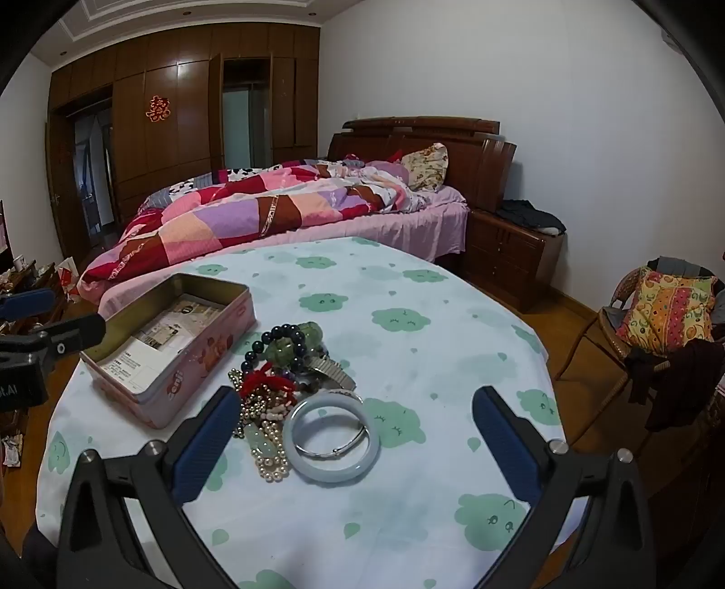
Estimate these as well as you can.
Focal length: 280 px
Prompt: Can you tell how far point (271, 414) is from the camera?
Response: 20.6 centimeters

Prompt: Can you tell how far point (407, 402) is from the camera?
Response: 23.5 centimeters

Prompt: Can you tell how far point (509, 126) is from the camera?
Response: 132.1 centimeters

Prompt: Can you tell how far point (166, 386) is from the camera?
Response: 19.5 centimeters

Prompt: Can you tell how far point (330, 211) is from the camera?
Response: 116.4 centimeters

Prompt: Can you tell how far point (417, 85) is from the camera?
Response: 173.9 centimeters

